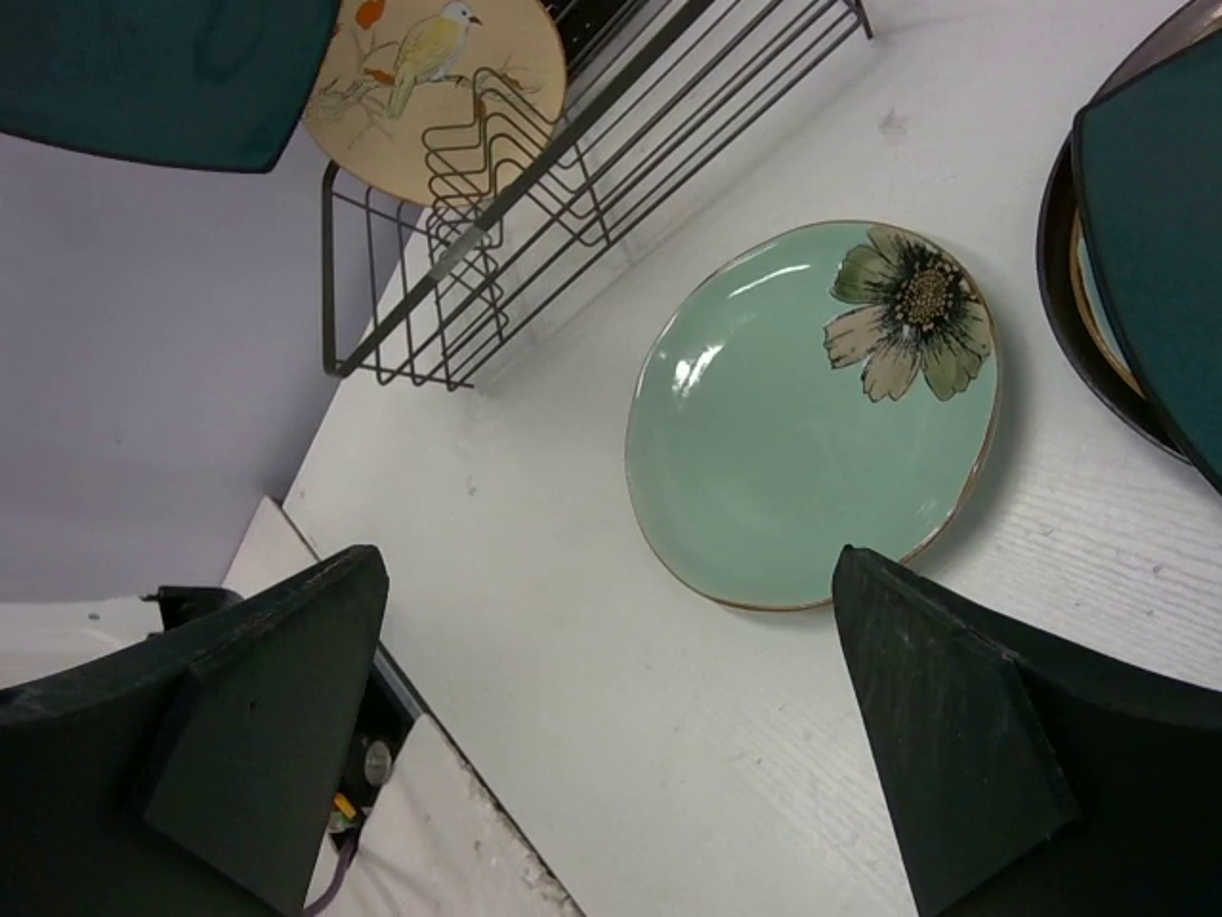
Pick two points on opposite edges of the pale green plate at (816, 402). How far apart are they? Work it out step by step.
Physical size ≈ 19.9 cm
Edge pixels: (634, 506), (989, 320)
Size in pixels = √((989 − 634)² + (506 − 320)²) = 401 px
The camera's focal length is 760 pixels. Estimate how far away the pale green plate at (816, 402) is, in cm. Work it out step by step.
Distance = focal length × physical size ÷ size in pixels = 760 × 19.9 ÷ 401 = 37.7 cm
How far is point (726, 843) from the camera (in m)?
0.336
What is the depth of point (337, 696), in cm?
12.4
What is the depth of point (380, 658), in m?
0.563
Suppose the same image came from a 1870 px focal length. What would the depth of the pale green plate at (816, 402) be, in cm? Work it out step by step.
Distance = focal length × physical size ÷ size in pixels = 1870 × 19.9 ÷ 401 = 92.8 cm
